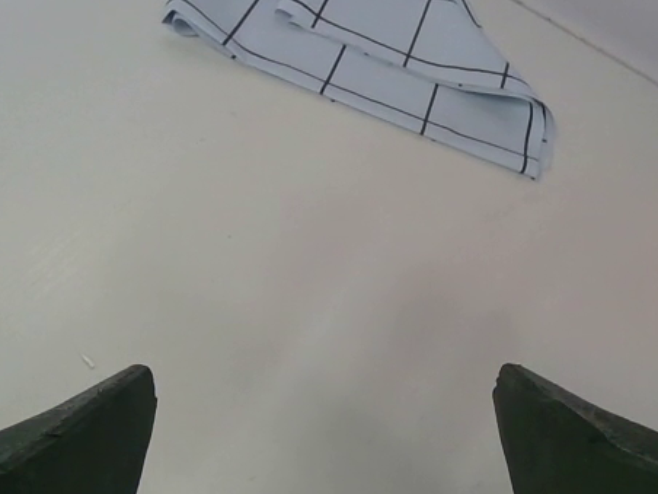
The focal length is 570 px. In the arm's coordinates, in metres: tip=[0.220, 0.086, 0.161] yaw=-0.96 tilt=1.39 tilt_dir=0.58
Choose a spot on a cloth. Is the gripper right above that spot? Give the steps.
Cloth: at (386, 38)
Going straight down, the gripper lands at: (274, 492)
Gap right in the picture ≈ 0.077 m
Gap up in the picture ≈ 0.376 m
Picture right, in the arm's axes = (cos(yaw), sin(yaw)) = (cos(-0.96), sin(-0.96)) = (0.574, -0.819)
Picture up, in the arm's axes = (-sin(yaw), cos(yaw)) = (0.819, 0.574)
Move = gap right · picture right + gap up · picture up = 0.077 · (0.574, -0.819) + 0.376 · (0.819, 0.574) = (0.352, 0.153) m
New position = tip + move = (0.220, 0.086) + (0.352, 0.153) = (0.572, 0.239) m
Length of the move = √(0.352² + 0.153²) = 0.384 m
Lined up (within 0.02 m)? 0.384 ≥ 0.02, so no
